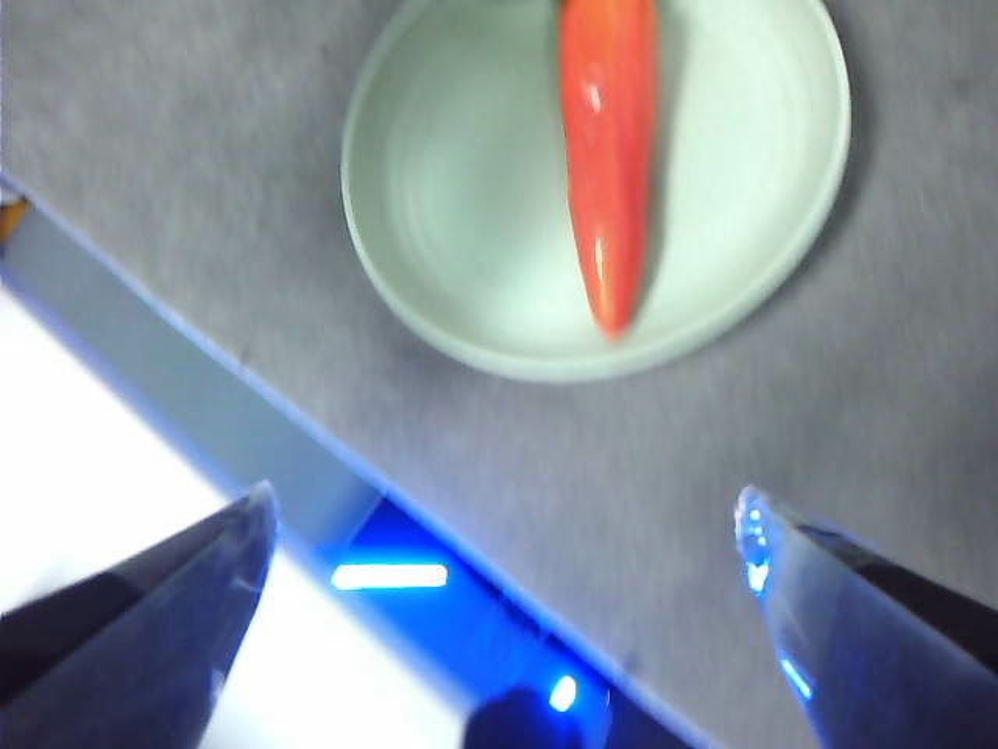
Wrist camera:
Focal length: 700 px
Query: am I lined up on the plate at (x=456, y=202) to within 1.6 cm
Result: Nope
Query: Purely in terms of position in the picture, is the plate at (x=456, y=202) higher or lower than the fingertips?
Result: Higher
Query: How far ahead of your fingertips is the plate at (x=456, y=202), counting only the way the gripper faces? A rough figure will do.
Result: 8 in
